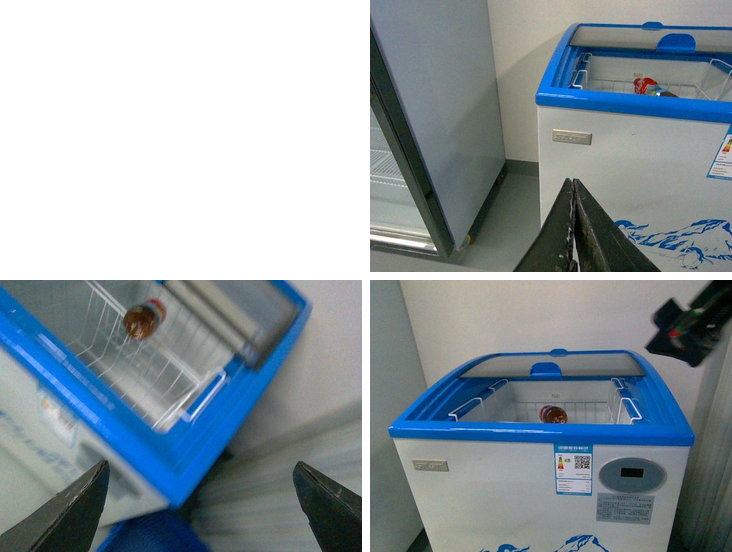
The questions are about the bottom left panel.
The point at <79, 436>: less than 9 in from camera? No.
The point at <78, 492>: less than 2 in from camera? No.
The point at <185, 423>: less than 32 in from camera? Yes.
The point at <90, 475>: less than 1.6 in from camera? No.
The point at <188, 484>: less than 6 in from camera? No.
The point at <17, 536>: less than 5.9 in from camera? Yes.
